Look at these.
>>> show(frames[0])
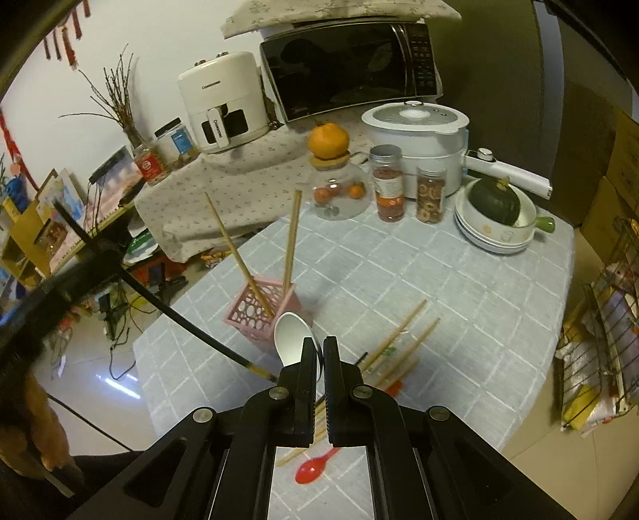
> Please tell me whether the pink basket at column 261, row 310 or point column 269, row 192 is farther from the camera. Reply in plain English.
Point column 269, row 192 lies farther out.
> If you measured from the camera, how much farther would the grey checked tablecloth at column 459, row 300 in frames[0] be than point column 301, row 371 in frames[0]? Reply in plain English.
9.7 in.
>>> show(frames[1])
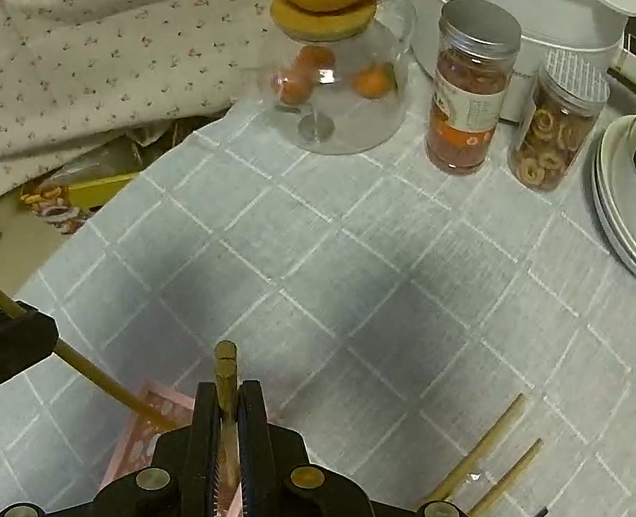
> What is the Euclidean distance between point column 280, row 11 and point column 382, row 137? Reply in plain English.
The distance is about 5.8 in.
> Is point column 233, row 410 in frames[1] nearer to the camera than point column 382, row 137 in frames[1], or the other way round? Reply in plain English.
It looks like point column 233, row 410 in frames[1] is nearer.
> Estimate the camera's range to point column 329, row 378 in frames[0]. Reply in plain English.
It's 3.5 in away.
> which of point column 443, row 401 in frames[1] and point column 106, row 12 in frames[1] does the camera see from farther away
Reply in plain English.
Point column 106, row 12 in frames[1] is further.
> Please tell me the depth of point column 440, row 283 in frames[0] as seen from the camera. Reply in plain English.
It's roughly 14.4 in from the lens.
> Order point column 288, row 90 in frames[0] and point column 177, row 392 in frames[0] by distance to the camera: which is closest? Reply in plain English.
Looks like point column 177, row 392 in frames[0].
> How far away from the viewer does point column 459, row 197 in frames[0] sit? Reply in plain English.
About 16.0 in from the camera.
